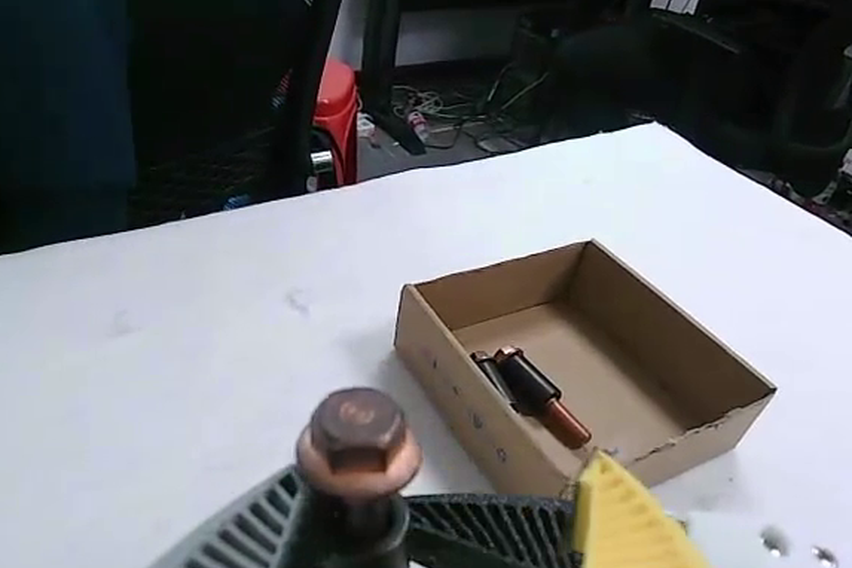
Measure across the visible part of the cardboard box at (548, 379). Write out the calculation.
Actual size ≈ 16.2 cm
Endpoints: (438, 407), (715, 339)
Size in the image = √((715 − 438)² + (407 − 339)²) = 285 px
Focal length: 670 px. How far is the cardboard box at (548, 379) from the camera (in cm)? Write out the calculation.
Distance = focal length × actual size / size in the image = 670 × 16.2 / 285 = 38.1 cm
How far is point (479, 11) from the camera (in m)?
2.560
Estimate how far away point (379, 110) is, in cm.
240.1
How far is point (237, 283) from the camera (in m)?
0.454
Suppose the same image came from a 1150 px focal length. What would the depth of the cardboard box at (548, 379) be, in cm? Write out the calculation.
Distance = focal length × actual size / size in the image = 1150 × 16.2 / 285 = 65.4 cm
